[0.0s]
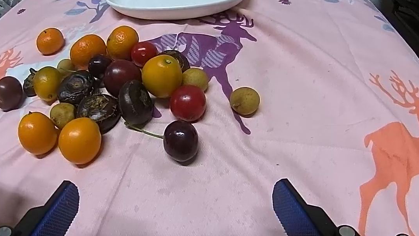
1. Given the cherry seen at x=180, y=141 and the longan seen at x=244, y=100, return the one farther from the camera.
the longan
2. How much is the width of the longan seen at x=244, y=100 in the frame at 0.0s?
approx. 2.7 centimetres
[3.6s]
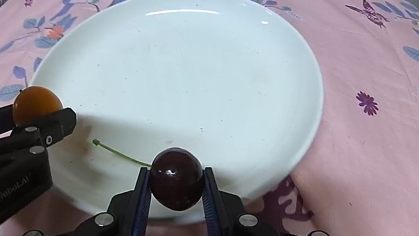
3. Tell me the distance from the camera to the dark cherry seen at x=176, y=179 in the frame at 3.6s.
approx. 10.6 centimetres
